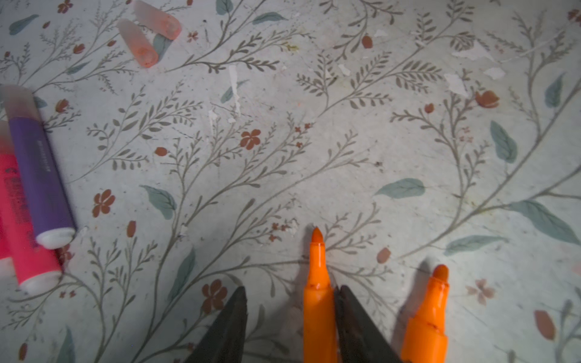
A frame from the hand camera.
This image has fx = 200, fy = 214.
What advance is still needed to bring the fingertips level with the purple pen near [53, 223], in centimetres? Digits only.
3.7
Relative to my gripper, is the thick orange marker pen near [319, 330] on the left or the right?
right
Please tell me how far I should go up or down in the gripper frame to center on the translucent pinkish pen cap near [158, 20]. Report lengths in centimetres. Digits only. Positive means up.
12.3
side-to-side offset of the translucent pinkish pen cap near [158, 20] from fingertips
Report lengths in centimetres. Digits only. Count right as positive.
-10.7
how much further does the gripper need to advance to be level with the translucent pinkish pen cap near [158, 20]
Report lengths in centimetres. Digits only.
14.6
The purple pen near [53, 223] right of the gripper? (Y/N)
N.
